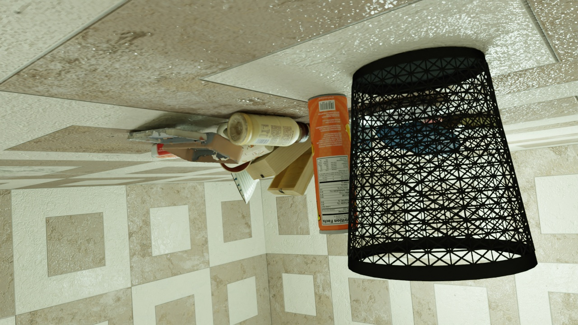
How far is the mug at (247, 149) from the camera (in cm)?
83.7
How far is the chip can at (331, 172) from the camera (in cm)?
65.1
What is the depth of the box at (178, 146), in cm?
77.8
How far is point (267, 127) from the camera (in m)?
0.73
